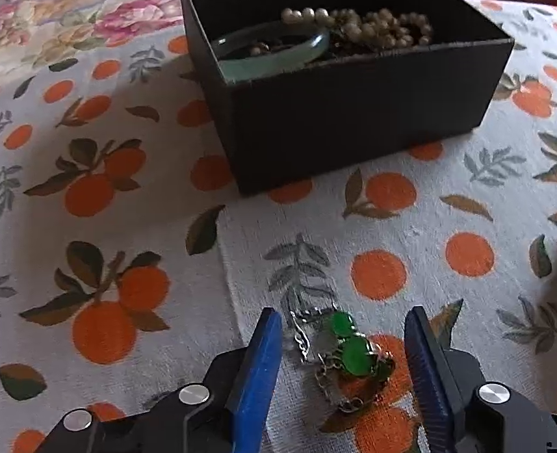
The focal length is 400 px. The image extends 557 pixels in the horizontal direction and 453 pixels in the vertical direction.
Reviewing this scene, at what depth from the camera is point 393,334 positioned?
0.428ft

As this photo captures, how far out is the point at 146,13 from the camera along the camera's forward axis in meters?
0.870

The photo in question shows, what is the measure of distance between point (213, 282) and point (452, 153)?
0.406ft

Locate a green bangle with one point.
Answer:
[274,46]

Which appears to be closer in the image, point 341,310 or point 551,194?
point 341,310

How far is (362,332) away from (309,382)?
25 mm

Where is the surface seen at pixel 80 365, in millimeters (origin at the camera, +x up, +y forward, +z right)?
(-50, 128, -74)

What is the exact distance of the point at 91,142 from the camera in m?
0.189

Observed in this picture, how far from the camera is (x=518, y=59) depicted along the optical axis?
0.742 ft

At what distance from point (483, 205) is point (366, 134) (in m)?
0.061

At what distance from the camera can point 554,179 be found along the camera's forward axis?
0.166m

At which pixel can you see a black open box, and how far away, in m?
(345,101), 0.138 m

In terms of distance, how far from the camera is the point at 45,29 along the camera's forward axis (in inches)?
34.89

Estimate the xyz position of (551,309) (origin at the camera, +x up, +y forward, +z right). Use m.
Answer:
(-0.034, 0.129, 0.107)

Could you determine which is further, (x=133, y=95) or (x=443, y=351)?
(x=133, y=95)

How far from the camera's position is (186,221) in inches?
6.28

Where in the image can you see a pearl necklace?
(371, 22)

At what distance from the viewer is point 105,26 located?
85.1 cm

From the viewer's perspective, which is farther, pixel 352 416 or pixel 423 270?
pixel 423 270

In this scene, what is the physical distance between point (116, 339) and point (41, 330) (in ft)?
0.117
